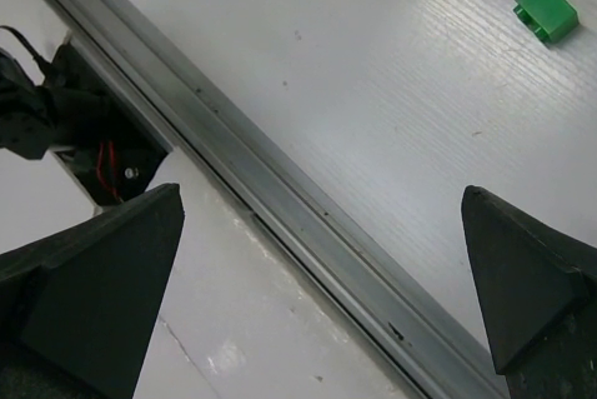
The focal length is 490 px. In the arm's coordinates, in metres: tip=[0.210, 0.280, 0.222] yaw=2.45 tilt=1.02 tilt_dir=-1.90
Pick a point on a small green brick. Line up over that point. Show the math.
Small green brick: at (543, 11)
Spot straight below the gripper: (484, 178)
Error right in the image ~ 0.043 m
Error up in the image ~ 0.098 m
Image right, in the arm's axes = (cos(yaw), sin(yaw)) = (cos(2.45), sin(2.45)) = (-0.770, 0.638)
Image up, in the arm's axes = (-sin(yaw), cos(yaw)) = (-0.638, -0.770)
Move = error right * image right + error up * image up = 0.043 * (-0.770, 0.638) + 0.098 * (-0.638, -0.770) = (-0.096, -0.048) m
New position = tip + move = (0.210, 0.280) + (-0.096, -0.048) = (0.114, 0.232) m
Length of the move = sqrt((-0.096)**2 + (-0.048)**2) = 0.107 m
Lined up already (within 0.02 m)? 0.107 >= 0.02, so no
